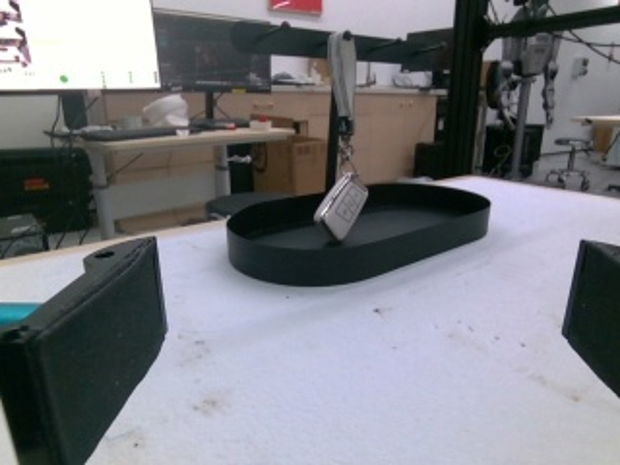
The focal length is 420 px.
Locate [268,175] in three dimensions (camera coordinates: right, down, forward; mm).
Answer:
(-247, -343, 2532)

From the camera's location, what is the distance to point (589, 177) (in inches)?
147.08

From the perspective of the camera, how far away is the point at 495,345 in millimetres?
237

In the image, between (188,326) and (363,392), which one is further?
(188,326)

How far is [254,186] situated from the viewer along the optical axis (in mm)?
2667

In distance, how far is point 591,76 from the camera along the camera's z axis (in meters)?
3.63

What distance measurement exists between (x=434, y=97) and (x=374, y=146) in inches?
28.74

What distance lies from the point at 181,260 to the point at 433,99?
3.29 m

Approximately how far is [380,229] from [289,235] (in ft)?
0.32

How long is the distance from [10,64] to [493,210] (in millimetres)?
1517

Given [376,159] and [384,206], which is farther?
[376,159]

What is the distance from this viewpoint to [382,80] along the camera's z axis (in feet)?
10.43

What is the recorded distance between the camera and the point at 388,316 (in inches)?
10.61

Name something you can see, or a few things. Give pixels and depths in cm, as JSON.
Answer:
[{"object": "fob", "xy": [341, 206], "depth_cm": 38.8}, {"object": "tray", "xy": [413, 237], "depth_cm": 34.8}]

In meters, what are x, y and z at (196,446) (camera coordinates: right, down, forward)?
(-0.046, 0.087, 0.171)

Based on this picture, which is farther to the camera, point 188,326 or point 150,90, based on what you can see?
point 150,90

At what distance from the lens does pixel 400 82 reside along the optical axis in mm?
3229

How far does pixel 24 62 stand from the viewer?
4.483 feet
